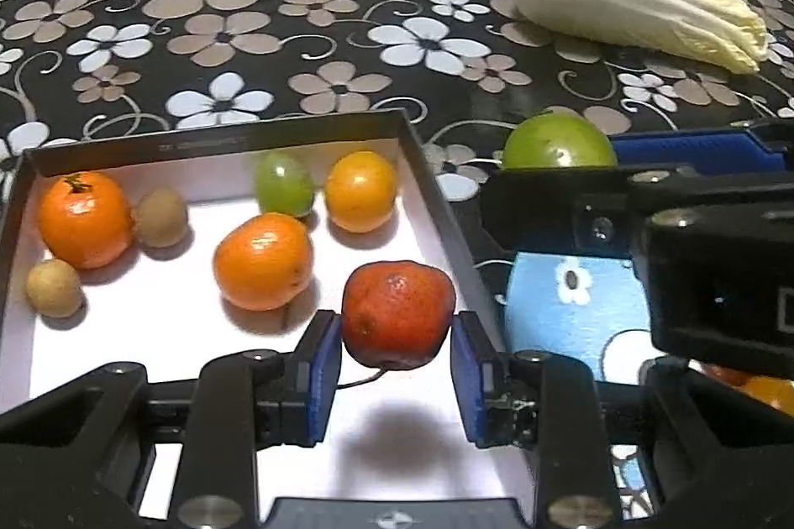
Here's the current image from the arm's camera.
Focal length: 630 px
Prompt: Find a small yellow-orange fruit. Give the pixel, then the depth in mm.
Response: <361, 191>, 264 millimetres

Prompt: Where in the image can you see a shallow box?
Response: <0, 274>

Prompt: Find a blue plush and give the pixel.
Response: No blue plush in this image.

